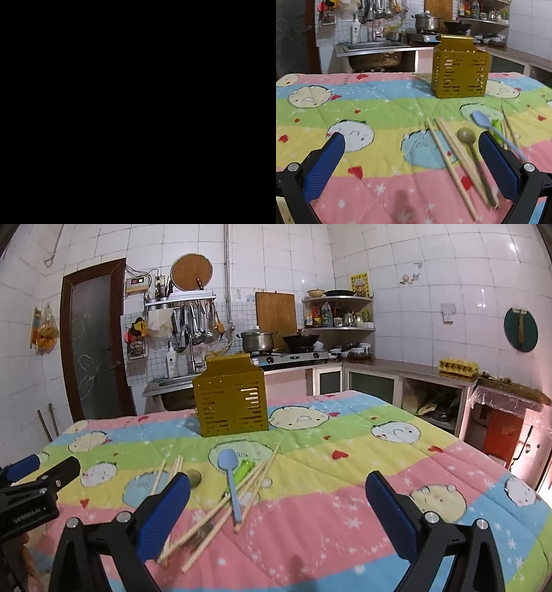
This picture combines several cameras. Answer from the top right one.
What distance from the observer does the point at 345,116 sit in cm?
32.9

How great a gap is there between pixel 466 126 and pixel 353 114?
0.240 m

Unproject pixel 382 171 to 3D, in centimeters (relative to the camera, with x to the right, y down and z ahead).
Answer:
(-4.3, 8.7, 21.9)

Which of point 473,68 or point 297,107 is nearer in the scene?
point 297,107

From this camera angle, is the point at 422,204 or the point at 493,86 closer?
the point at 422,204

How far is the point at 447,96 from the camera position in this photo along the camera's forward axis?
434 mm

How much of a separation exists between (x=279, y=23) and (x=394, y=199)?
5.810ft

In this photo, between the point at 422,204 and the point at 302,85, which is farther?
the point at 302,85

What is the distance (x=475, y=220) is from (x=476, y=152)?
0.121m

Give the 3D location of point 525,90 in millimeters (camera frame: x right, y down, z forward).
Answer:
(386, -58, 465)

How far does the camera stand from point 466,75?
412 millimetres

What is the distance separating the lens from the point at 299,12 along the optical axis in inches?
41.26

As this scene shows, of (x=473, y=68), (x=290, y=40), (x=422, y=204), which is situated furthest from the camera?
(x=290, y=40)

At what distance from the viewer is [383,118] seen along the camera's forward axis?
0.334 m

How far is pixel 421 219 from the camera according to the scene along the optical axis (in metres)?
0.160

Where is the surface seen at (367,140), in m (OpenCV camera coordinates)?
(-0.080, 0.052, 0.271)

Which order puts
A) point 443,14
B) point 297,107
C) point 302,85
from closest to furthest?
point 297,107 → point 302,85 → point 443,14

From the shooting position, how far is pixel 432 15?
4.320ft

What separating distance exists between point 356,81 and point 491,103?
1.359 feet

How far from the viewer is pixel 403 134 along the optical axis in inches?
11.66

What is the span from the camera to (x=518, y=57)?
1272 millimetres

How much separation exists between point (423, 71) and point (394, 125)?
1141 mm

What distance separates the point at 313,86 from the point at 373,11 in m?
1.223
